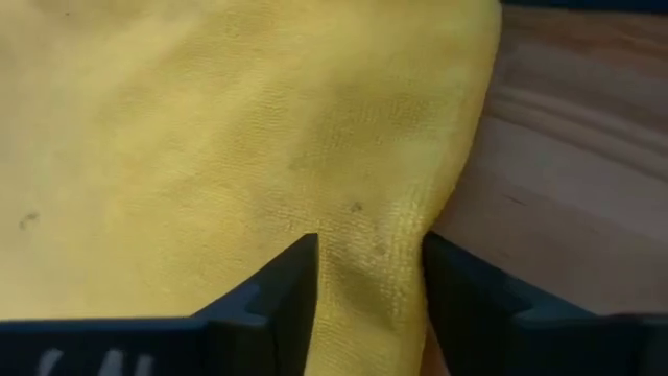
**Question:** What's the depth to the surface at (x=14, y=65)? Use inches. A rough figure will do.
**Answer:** The depth is 8 inches.

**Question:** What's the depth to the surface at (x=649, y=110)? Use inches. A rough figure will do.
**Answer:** The depth is 4 inches.

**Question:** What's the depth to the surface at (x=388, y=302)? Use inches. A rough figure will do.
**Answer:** The depth is 4 inches.

